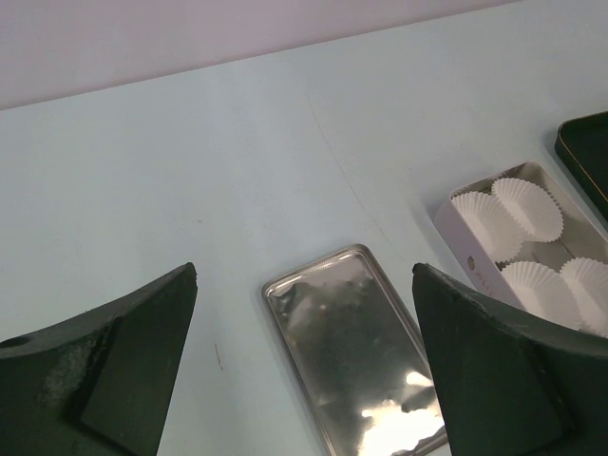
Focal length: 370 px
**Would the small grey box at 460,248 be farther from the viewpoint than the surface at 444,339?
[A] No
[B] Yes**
B

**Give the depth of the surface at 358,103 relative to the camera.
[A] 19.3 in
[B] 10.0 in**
A

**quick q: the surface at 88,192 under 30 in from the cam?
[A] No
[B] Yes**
B

